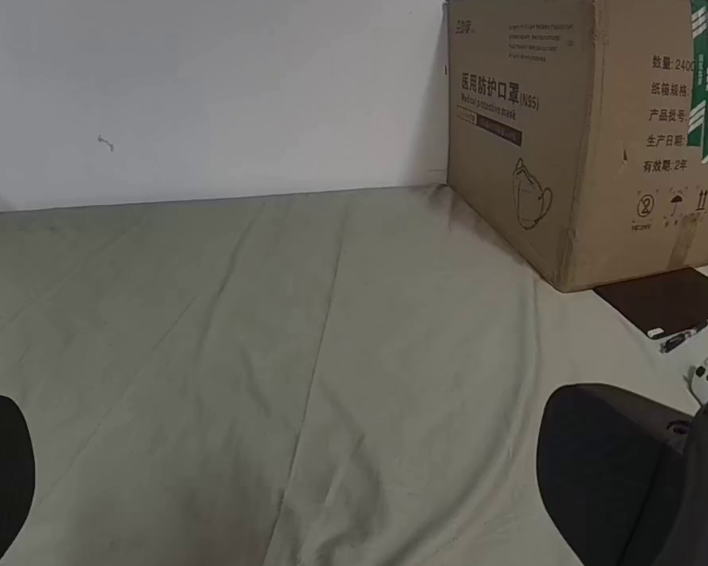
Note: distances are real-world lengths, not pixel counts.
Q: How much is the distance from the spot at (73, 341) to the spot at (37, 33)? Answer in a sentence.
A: My estimate is 872 mm.
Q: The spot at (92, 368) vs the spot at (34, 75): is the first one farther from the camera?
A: No.
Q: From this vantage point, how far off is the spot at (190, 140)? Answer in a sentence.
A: The depth is 1065 mm.
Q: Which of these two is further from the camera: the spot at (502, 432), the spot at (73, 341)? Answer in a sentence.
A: The spot at (73, 341) is the farther one.
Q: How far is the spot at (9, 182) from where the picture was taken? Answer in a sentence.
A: It's 1023 mm away.
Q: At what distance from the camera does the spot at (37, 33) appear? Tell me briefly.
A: Roughly 842 mm.
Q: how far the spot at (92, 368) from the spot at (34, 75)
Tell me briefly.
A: About 896 mm apart.
